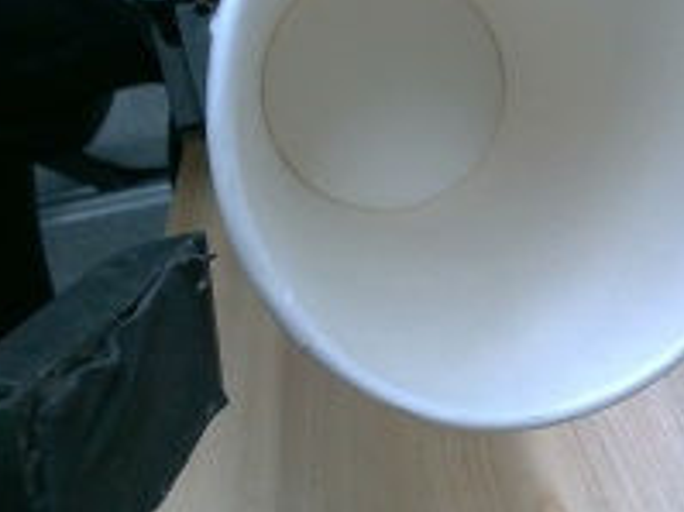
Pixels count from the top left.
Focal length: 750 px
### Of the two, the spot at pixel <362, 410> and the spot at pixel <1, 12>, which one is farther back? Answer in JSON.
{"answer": "spot at pixel <1, 12>"}

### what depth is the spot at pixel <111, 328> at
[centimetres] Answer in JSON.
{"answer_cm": 7.5}

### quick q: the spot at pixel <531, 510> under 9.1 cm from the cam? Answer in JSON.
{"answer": false}

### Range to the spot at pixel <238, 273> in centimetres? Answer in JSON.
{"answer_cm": 29.8}

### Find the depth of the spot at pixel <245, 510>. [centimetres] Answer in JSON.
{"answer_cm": 22.4}

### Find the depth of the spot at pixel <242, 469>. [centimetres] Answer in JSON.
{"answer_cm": 23.5}

